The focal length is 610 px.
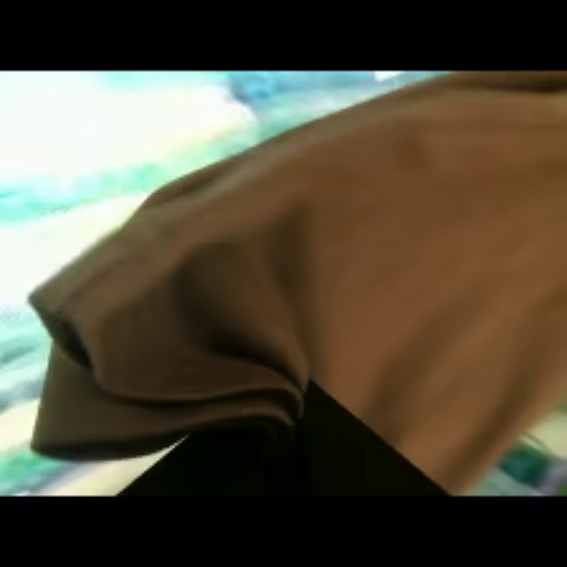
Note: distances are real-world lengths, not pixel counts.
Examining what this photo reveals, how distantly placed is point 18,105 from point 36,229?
27 millimetres

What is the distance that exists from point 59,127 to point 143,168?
0.02 m

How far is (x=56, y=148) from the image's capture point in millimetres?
139

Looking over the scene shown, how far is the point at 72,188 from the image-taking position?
0.469 ft

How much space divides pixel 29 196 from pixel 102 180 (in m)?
0.02

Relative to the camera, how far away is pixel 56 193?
0.463 ft

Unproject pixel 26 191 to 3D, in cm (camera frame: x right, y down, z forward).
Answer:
(-5.4, -2.3, 13.7)

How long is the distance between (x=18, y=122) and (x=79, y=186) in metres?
0.02

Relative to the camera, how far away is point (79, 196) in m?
0.14

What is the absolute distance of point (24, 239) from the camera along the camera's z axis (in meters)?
0.14

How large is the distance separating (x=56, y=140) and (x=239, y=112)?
0.05 m

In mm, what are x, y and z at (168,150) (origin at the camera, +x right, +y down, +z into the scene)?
(-24, -36, 155)

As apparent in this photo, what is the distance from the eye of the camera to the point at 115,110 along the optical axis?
145 millimetres

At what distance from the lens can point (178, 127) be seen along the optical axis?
6.11 inches

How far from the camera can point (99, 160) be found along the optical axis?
0.14m

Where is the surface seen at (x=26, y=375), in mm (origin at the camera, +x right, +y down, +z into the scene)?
(-57, 20, 145)

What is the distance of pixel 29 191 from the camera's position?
13.8 centimetres
